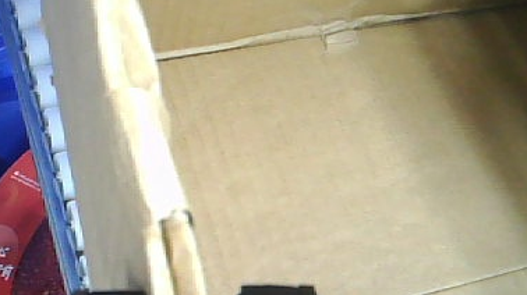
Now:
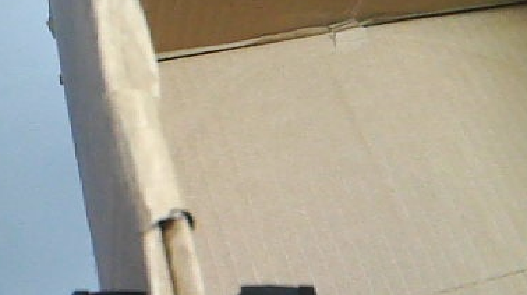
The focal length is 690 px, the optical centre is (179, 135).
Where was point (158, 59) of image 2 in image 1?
[156, 59]
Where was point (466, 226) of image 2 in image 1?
[461, 225]
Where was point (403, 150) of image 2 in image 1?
[398, 151]
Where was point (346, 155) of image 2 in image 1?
[342, 155]
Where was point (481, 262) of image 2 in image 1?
[476, 261]
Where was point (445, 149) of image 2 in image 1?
[440, 149]
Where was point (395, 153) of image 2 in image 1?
[390, 153]
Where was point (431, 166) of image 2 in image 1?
[426, 166]
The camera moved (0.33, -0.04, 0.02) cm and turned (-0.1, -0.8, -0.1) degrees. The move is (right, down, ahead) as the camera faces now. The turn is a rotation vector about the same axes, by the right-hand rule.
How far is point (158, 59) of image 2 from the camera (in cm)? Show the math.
Same point in image 1: (156, 59)
Lens distortion: small
Corrected for the turn = (156, 59) rotated by (0.1, 0.8, 0.1) degrees = (166, 58)
Parallax in x = 166 - 158 = 8 px, too small to triangulate
Estimated depth: about 35.0 cm
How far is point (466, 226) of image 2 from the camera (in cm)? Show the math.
Same point in image 1: (461, 225)
Lens distortion: small
Corrected for the turn = (461, 225) rotated by (0.1, 0.8, 0.1) degrees = (472, 225)
Parallax in x = 472 - 466 = 6 px, too small to triangulate
Estimated depth: about 32.6 cm
